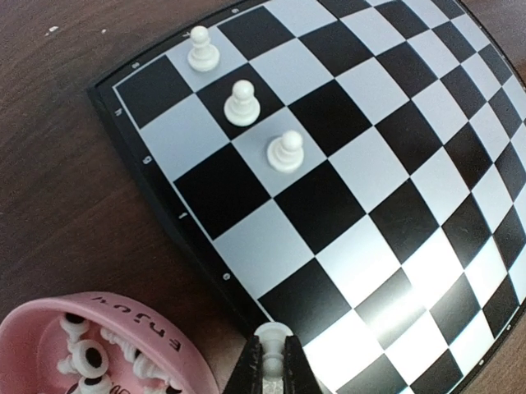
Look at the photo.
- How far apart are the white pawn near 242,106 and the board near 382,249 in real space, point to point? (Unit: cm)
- I get 9.2 centimeters.
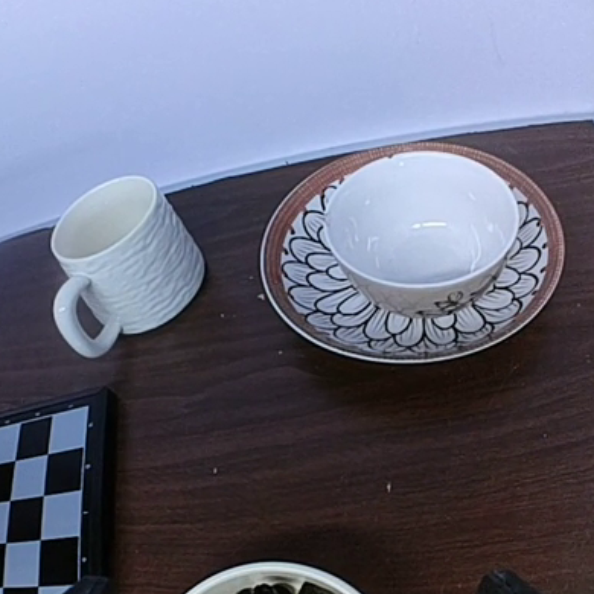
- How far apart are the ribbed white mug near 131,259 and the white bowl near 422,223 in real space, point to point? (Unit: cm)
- I get 20.1 centimeters.
